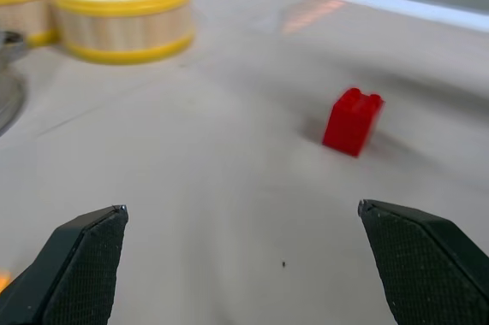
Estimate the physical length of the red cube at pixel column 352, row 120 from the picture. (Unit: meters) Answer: Roughly 0.048 meters.
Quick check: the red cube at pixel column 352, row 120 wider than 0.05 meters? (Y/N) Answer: N.
